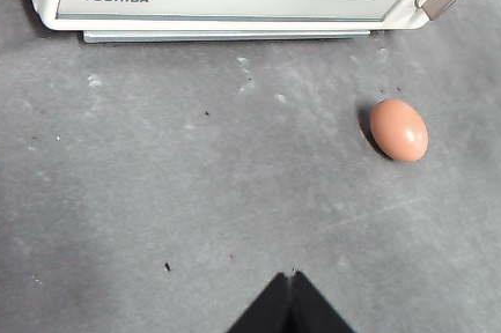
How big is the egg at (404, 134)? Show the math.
Actual size ≈ 6.0 cm
Opposite edges: (376, 106), (424, 154)
Apparent size = √((424 − 376)² + (154 − 106)²) = 68 px
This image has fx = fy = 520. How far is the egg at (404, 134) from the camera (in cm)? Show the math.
Distance = focal length × actual size ÷ apparent size = 520 × 6.0 ÷ 68 = 45.9 cm
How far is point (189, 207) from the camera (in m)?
0.347
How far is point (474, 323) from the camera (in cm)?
42.2
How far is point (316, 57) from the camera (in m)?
0.484
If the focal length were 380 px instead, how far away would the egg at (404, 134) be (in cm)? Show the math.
Distance = focal length × actual size ÷ apparent size = 380 × 6.0 ÷ 68 = 33.5 cm
